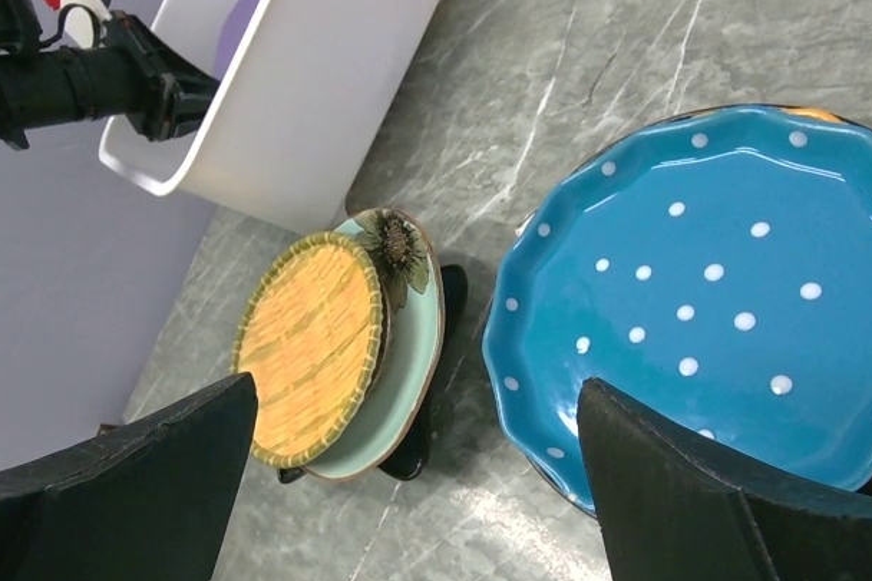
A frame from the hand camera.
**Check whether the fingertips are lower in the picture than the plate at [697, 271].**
yes

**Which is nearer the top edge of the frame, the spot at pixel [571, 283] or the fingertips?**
the spot at pixel [571, 283]

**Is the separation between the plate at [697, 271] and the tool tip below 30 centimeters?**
yes

